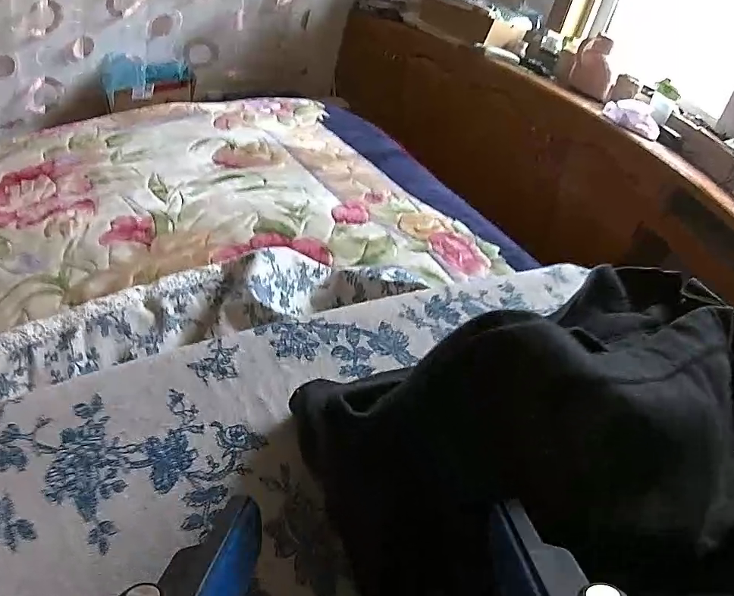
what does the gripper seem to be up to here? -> it looks like it's about to handle or fold a dark piece of clothing on a bed.
Any idea how far the black garment @ (550, 443) is from the blue-flowered white cloth @ (26, 480)? -> Approximately 17.3cm
Next: depth of the rose-patterned quilt @ (142, 200) minus depth of the blue-flowered white cloth @ (26, 480). -> Approximately 60.9cm
Is it the black garment @ (550, 443) or the spot @ (573, 140) that's farther from the camera? -> The spot @ (573, 140)
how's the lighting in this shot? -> bright daylight comes in from a window at the upper right that looks blown out, while the dark cloth shows little detail.
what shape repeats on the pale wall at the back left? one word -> circles
what is distance between the spot @ (573, 140) and the rose-patterned quilt @ (142, 200) -> Approximately 108.8cm
